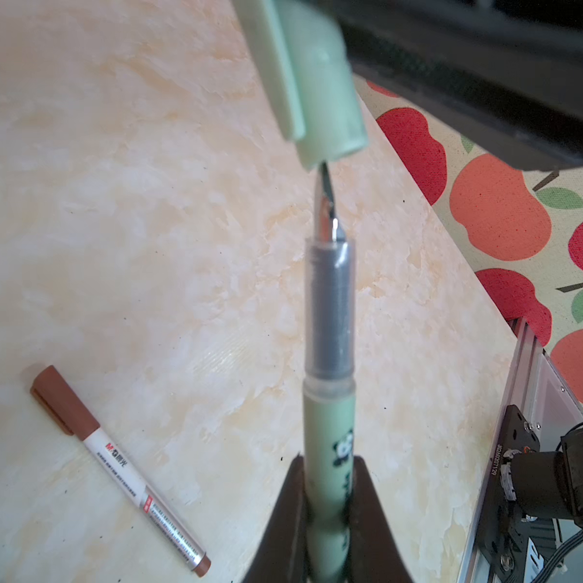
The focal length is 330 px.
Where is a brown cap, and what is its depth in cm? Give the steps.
Pixel: (52, 391)
Endpoints: (38, 374), (87, 436)
Span in pixels = √((87 - 38)² + (436 - 374)²) = 79 px
True span ≈ 4.1 cm
Distance from the camera = focal length × true span / span in pixels = 330 × 4.1 / 79 = 17.1 cm
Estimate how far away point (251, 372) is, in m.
0.261
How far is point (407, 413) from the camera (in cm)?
34.7
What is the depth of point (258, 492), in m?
0.231
